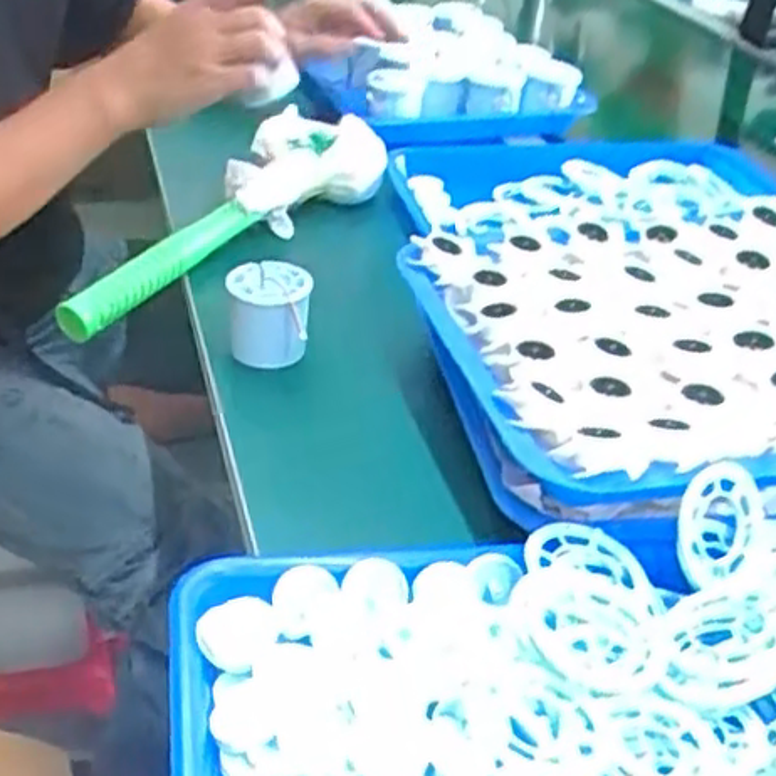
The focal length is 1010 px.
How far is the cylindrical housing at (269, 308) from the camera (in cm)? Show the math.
Opposite edges: (269, 260), (269, 370)
Physical size: about 7.2 cm
Size in pixels = 370 - 260 = 110 px
Depth = focal length * physical size / size in pixels = 1010 * 7.2 / 110 = 66.1 cm
